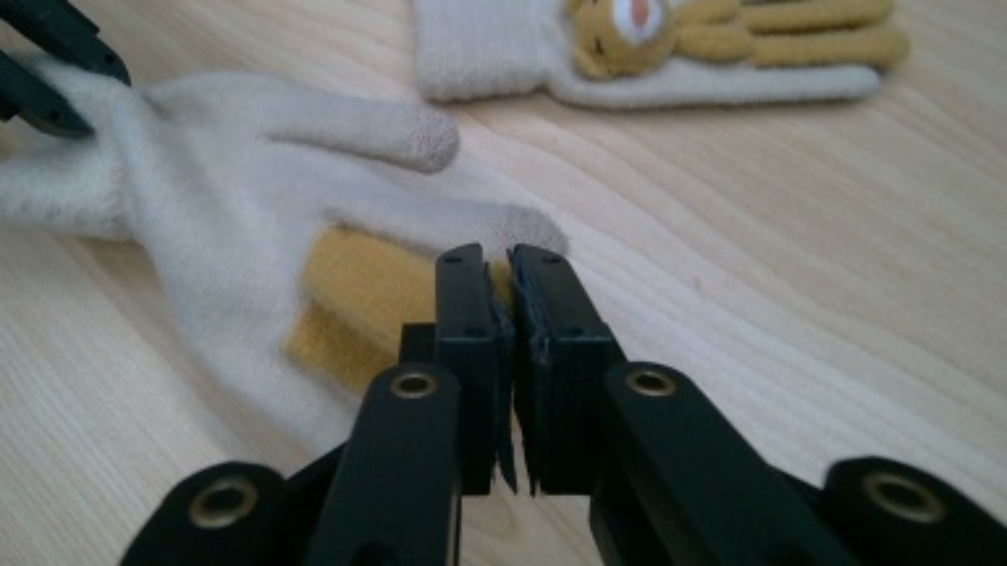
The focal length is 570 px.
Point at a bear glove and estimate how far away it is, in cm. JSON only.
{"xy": [499, 35], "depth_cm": 22.5}
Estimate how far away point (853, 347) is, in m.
0.187
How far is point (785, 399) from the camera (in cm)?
18.0
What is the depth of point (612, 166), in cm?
21.9
